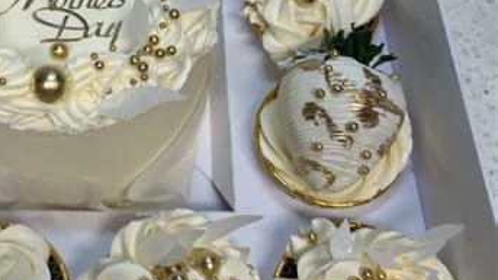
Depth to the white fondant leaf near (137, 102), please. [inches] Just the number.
16.5

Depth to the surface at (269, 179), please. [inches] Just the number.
19.6

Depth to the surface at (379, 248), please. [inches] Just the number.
17.3

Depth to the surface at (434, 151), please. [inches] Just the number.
18.9

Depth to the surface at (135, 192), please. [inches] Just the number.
19.0

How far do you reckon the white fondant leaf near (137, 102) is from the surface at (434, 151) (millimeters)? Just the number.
140

